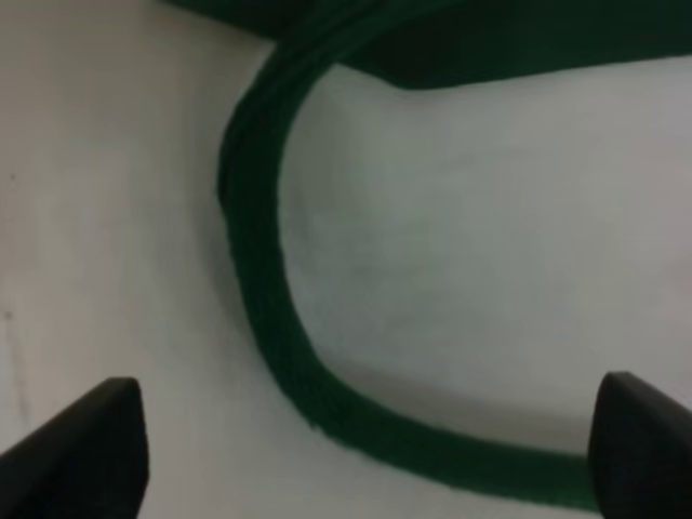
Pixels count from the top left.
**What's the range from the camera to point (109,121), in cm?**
20.8cm.

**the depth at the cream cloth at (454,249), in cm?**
21.5cm.

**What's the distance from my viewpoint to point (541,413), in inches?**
9.0in.

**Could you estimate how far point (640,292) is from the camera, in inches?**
8.6in.

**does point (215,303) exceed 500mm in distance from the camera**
Nope.

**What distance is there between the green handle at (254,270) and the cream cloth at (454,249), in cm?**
6.6cm.

